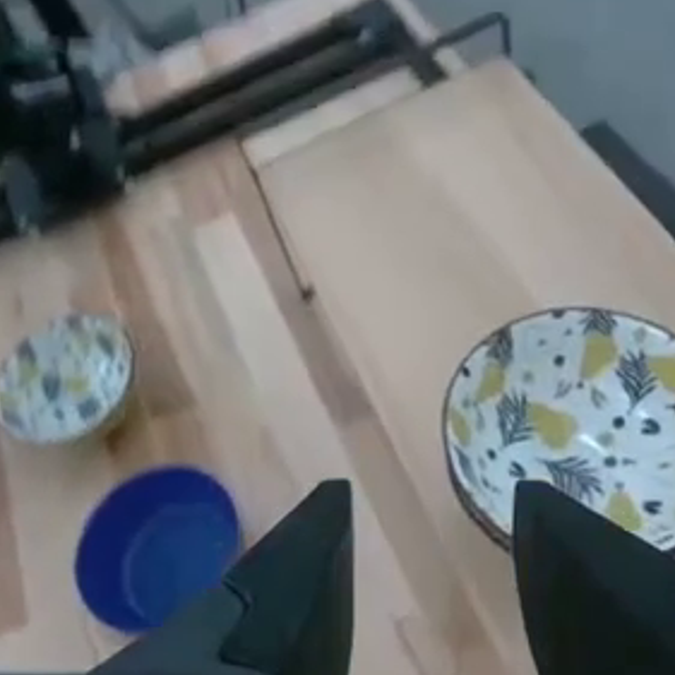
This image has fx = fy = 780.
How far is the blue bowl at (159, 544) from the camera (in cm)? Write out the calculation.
True span ~ 11.8 cm
Edge pixels: (82, 596), (227, 493)
Span in the image = sqrt((227 - 82)**2 + (596 - 493)**2) = 178 px
Depth = focal length * true span / span in the image = 780 * 11.8 / 178 = 51.7 cm
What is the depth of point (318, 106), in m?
0.788
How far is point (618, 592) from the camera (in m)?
0.073
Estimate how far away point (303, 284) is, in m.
0.665
